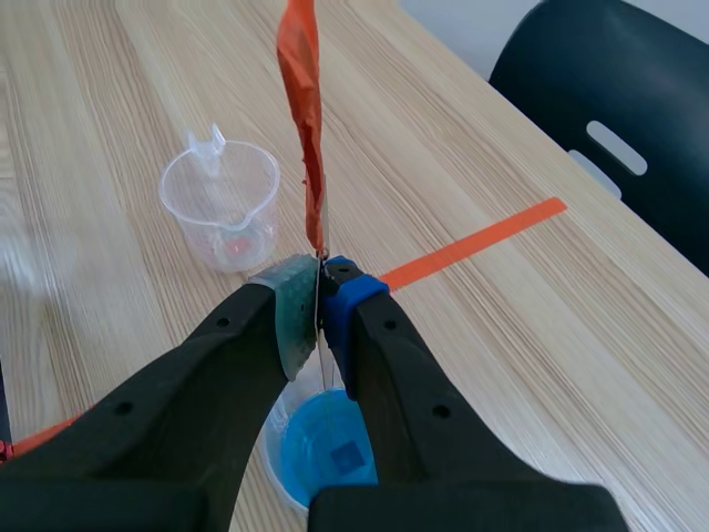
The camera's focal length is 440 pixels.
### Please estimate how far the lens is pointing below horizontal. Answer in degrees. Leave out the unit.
58

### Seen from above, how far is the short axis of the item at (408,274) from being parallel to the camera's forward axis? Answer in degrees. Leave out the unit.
29

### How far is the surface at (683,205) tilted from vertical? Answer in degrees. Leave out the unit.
9

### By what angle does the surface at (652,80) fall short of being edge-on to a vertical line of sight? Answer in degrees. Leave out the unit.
32

